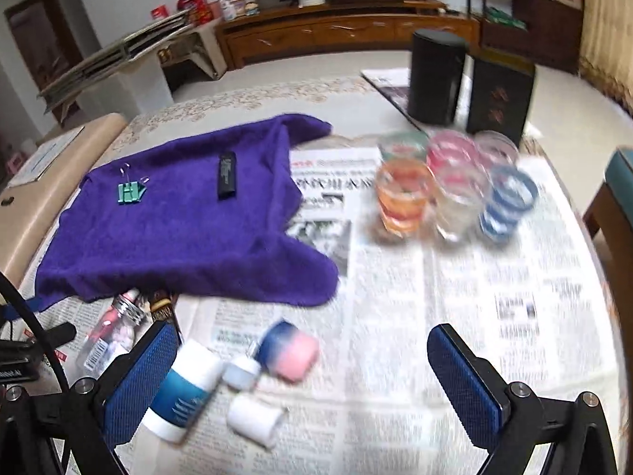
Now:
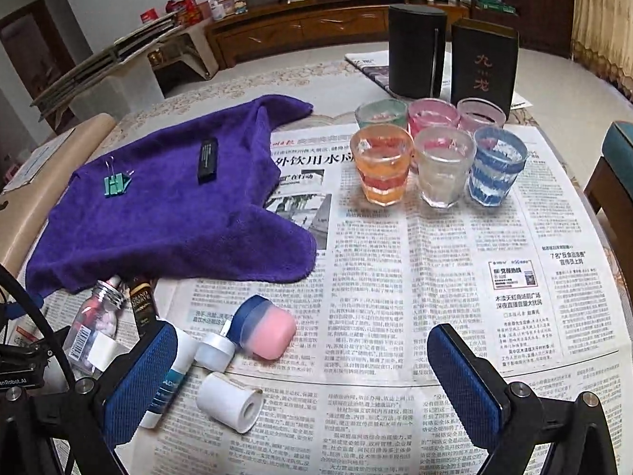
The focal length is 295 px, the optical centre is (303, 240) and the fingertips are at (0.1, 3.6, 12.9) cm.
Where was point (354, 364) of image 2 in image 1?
[372, 386]
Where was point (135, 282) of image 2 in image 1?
[155, 297]
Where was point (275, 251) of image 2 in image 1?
[298, 276]
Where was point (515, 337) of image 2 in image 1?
[514, 365]
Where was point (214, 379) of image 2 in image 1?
[244, 399]
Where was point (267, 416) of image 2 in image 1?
[291, 431]
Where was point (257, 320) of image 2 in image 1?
[283, 344]
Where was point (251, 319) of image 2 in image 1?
[277, 342]
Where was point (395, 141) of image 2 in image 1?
[415, 173]
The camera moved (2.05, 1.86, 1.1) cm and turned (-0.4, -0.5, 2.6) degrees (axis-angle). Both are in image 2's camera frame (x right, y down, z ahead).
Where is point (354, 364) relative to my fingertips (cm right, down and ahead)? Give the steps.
Same point in image 1: (372, 386)
Lens distortion: too large to triangulate
Depth ≈ 16.4 cm
Right of the camera ≈ 3.1 cm
Down from the camera ≈ 7.5 cm
Offset = (right, down, depth) − fingertips = (3.1, 7.5, 16.4) − (0.1, 3.6, 12.9) = (3.0, 3.9, 3.5) cm
Between the fingers? no
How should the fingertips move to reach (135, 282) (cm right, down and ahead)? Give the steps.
Same point in image 1: (155, 297)
Lens distortion: too large to triangulate
Depth ≈ 23.0 cm
Right of the camera ≈ -15.0 cm
Down from the camera ≈ 3.7 cm
Offset = (right, down, depth) − fingertips = (-15.0, 3.7, 23.0) − (0.1, 3.6, 12.9) = (-15.1, 0.1, 10.1) cm
Between the fingers? no
